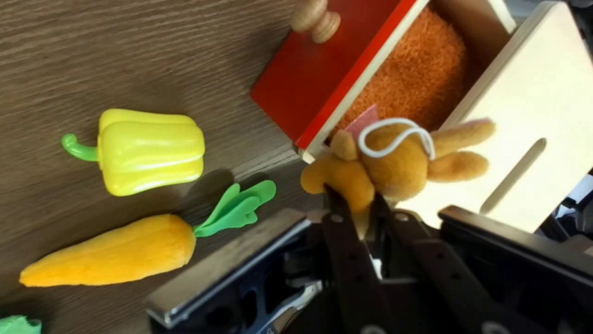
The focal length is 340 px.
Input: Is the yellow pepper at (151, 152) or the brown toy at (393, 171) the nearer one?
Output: The closer one is the brown toy.
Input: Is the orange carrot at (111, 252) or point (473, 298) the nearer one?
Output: The closer one is point (473, 298).
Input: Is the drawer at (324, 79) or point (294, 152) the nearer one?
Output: The closer one is the drawer at (324, 79).
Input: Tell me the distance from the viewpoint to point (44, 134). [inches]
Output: 8.2 in or so.
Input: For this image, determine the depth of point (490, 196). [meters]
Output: Roughly 0.229 m from the viewpoint.
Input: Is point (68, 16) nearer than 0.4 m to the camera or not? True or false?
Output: true
